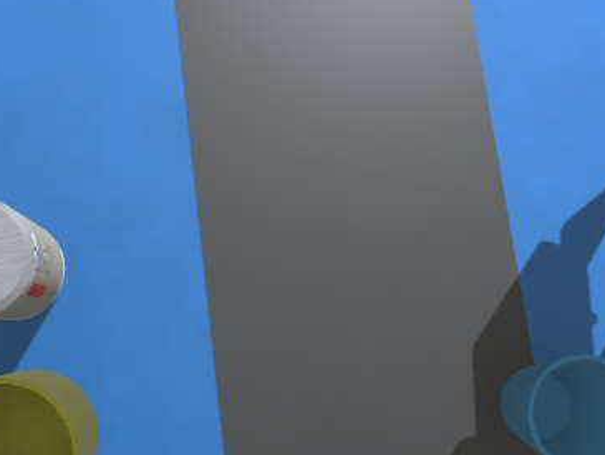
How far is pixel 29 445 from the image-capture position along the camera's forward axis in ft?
1.873

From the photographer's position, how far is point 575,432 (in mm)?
598

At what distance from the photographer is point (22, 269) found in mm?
468

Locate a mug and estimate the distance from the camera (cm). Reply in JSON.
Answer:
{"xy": [0, 452], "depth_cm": 56.8}

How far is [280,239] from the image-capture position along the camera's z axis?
1.998ft

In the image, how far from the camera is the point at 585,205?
2.096 ft

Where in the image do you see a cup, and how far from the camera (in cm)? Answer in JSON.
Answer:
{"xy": [577, 414], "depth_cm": 60.6}

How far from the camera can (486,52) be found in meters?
0.644

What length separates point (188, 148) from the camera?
0.609m
